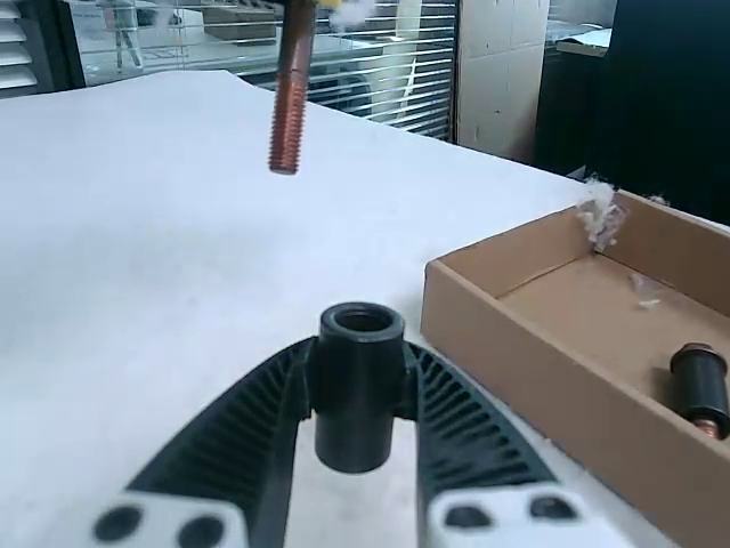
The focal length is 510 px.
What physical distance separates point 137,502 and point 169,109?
0.59 metres

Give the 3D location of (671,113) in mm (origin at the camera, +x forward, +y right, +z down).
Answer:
(504, 287, -157)

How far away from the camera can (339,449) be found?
12.2cm

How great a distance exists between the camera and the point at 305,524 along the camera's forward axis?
169 mm

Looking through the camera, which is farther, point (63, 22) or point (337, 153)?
point (63, 22)

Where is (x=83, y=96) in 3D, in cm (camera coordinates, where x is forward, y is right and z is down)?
(60.5, -34.4, -20.8)

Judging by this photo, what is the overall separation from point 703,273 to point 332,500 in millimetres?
212

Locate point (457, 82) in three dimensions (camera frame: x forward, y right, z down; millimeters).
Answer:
(1111, 174, -412)

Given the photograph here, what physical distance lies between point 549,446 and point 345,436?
0.379ft

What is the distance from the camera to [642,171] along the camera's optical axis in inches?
21.55

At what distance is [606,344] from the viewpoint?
24.2 centimetres

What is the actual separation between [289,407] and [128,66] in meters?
0.78

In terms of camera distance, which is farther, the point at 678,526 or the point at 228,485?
the point at 678,526

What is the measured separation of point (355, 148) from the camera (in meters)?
0.49

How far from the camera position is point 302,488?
180 mm

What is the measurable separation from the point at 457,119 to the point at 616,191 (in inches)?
36.18

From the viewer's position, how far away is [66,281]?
0.28m

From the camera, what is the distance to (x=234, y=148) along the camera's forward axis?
476 mm

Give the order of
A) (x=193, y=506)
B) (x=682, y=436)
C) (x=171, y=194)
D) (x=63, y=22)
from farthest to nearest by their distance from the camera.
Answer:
(x=63, y=22) > (x=171, y=194) > (x=682, y=436) > (x=193, y=506)

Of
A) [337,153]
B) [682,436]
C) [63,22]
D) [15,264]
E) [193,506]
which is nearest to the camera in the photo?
[193,506]

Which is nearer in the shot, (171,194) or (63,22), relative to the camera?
(171,194)

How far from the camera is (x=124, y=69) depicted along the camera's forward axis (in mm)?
731

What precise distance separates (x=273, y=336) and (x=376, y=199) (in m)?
0.17
